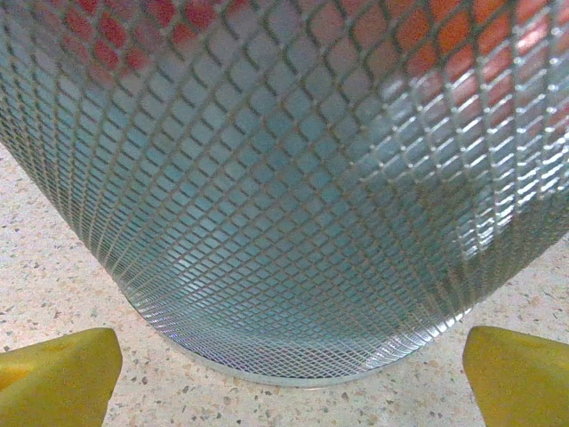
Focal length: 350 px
<question>From where this photo was taken, how far away is the spot at pixel (x=161, y=251)?</question>
<answer>8.4 centimetres</answer>
<question>Compute the depth of the spot at pixel (x=1, y=206) in camera coordinates.</question>
<answer>21.3 centimetres</answer>
<question>Depth of the spot at pixel (x=94, y=228) from the viewer?</question>
<answer>9.0 centimetres</answer>
